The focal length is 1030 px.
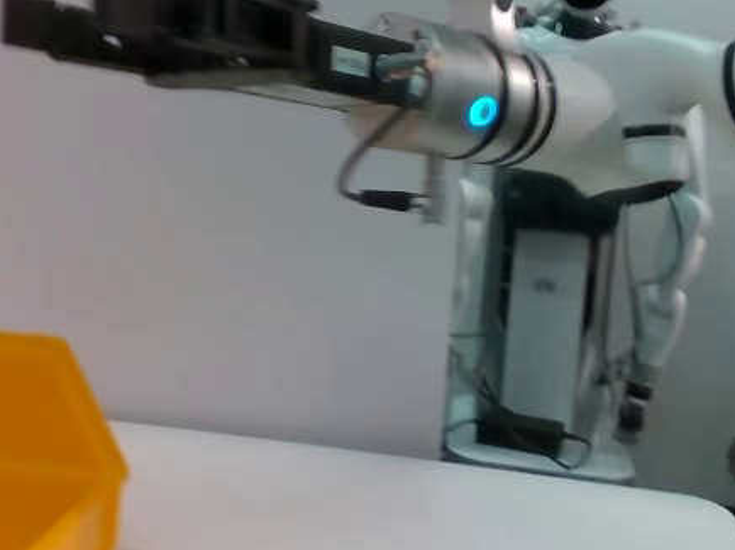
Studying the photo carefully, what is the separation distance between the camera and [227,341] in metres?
0.762

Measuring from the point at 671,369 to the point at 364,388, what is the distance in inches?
88.28

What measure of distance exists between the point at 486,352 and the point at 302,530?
1998 mm

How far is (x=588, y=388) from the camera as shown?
244.3 cm

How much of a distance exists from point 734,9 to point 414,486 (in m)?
2.338

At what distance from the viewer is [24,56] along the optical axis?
74.2 centimetres

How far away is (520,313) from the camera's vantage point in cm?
248.6

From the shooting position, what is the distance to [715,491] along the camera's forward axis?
9.433 feet

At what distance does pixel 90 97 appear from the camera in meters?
0.743

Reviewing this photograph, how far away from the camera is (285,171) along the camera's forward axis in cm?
74.2

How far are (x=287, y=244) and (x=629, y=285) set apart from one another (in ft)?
5.695

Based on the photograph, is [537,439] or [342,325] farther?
[537,439]

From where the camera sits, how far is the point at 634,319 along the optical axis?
7.446ft

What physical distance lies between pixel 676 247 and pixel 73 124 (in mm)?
1715

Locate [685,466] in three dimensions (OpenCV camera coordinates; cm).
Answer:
(86.4, 52.1, 287.0)

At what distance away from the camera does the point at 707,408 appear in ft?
9.315

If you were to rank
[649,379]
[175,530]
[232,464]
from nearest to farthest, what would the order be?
1. [175,530]
2. [232,464]
3. [649,379]

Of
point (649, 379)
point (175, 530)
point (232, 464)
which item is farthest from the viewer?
point (649, 379)

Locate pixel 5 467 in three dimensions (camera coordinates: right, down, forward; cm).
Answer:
(-16.8, 9.0, 48.4)

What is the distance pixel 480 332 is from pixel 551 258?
26.4cm

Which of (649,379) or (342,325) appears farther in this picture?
(649,379)

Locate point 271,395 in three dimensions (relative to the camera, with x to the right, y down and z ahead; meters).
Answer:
(-0.071, 0.089, 0.766)

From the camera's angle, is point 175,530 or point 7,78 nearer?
point 175,530
